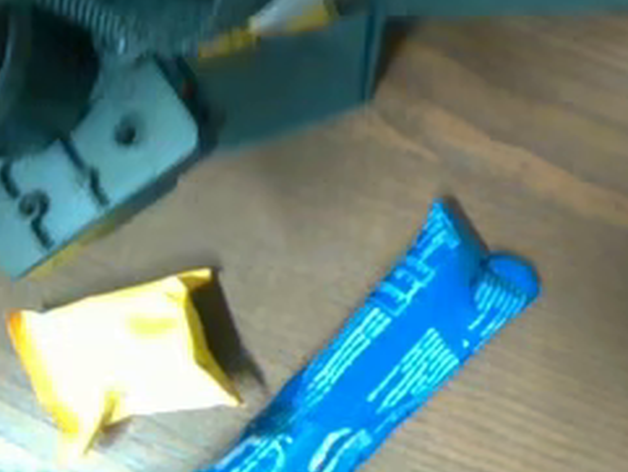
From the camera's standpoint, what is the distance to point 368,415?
1.018 feet

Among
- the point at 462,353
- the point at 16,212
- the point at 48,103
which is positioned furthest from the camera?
the point at 462,353

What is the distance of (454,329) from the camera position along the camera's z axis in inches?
12.68

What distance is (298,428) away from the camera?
1.005ft

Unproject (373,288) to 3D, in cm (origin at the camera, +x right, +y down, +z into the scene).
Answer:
(2.7, 2.2, 36.3)

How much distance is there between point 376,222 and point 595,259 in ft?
0.323

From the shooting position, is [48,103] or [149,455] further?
[149,455]

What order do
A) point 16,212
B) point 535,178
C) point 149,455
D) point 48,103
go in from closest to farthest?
1. point 48,103
2. point 16,212
3. point 149,455
4. point 535,178

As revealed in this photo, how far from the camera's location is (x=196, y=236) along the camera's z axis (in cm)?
37.1

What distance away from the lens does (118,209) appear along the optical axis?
0.754 ft

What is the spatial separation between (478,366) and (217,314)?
0.112m

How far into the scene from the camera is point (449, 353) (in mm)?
321

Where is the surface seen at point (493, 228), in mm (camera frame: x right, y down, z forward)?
(80, -3, 369)

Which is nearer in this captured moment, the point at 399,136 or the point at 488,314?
the point at 488,314

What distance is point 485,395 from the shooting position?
1.150ft

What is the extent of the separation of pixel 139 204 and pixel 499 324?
0.159 metres

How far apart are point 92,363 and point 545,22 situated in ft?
0.834

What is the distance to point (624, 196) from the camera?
1.221ft

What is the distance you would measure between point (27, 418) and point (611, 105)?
0.946 feet

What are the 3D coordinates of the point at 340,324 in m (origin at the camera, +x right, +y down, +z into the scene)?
(0.012, 0.037, 0.359)

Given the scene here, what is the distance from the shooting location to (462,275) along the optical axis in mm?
331

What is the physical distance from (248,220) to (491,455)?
0.143 metres

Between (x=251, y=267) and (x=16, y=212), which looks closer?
(x=16, y=212)
